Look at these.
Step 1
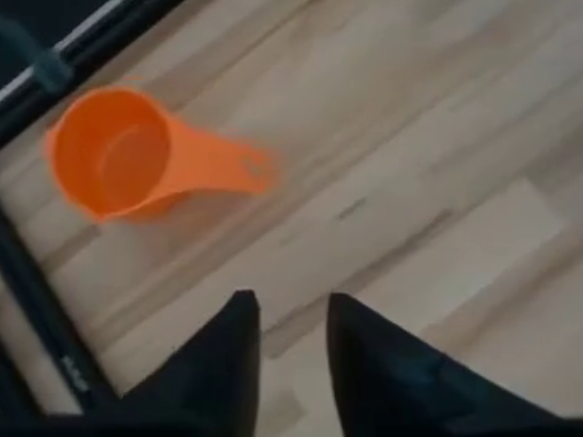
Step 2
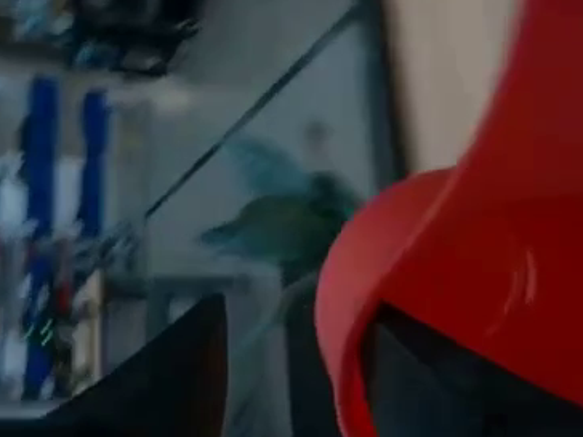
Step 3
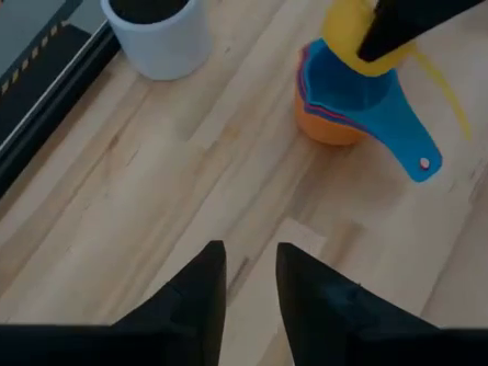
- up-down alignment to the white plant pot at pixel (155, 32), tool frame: Up by 8.9 cm.
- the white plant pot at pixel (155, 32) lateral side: Left.
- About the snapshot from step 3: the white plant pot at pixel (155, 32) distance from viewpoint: 31.2 cm.
